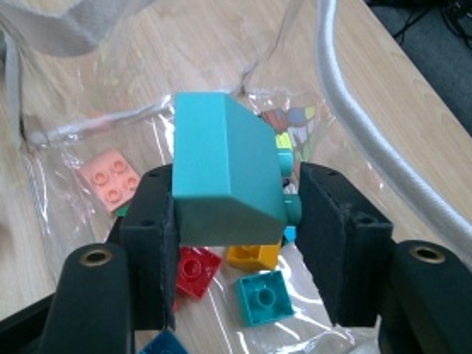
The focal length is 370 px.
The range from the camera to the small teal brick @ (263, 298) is 10.0 inches.
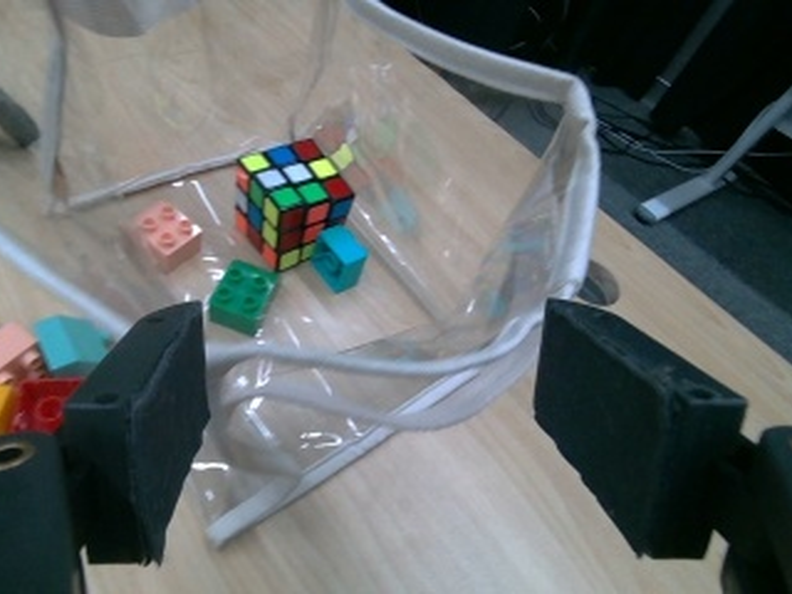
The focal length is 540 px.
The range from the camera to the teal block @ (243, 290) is 13.0 inches.
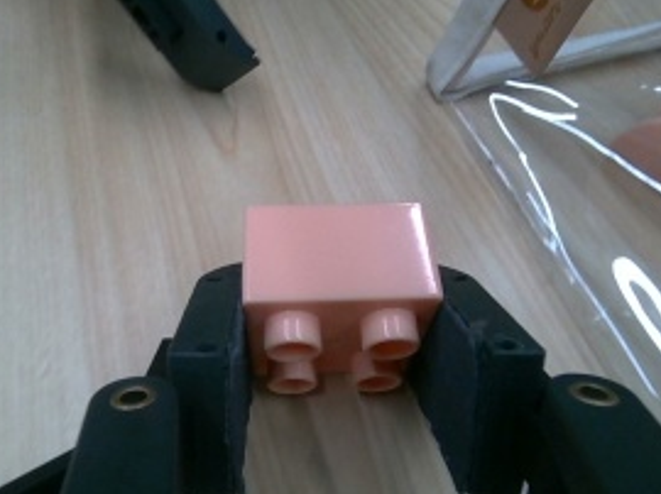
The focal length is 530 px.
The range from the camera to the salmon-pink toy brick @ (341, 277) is 3.2 inches.
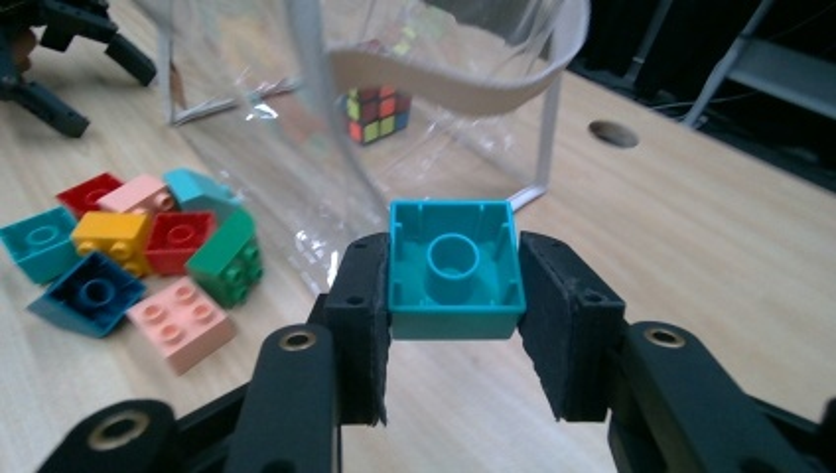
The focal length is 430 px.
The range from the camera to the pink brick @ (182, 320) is 8.2 inches.
